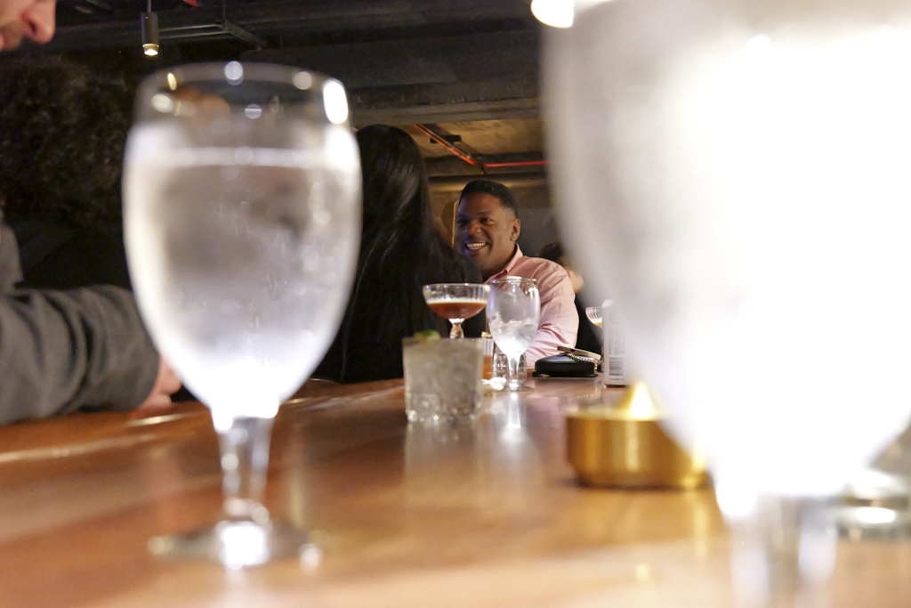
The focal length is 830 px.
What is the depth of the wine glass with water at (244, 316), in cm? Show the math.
Endpoints: (235, 61), (235, 570)
True size ≈ 16.5 cm
Size in the image = 570 - 61 = 509 px
Distance = focal length × true size / size in the image = 830 × 16.5 / 509 = 26.9 cm
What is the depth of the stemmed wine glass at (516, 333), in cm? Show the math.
Endpoints: (512, 276), (512, 390)
True size ≈ 21.1 cm
Size in the image = 390 - 276 = 114 px
Distance = focal length × true size / size in the image = 830 × 21.1 / 114 = 153.6 cm
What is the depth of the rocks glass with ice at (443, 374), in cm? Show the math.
Endpoints: (442, 338), (442, 421)
True size ≈ 8.3 cm
Size in the image = 421 - 338 = 83 px
Distance = focal length × true size / size in the image = 830 × 8.3 / 83 = 83.0 cm
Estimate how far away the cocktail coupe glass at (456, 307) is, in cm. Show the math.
Endpoints: (422, 293), (489, 293)
True size ≈ 11.4 cm
Size in the image = 489 - 422 = 67 px
Distance = focal length × true size / size in the image = 830 × 11.4 / 67 = 141.2 cm
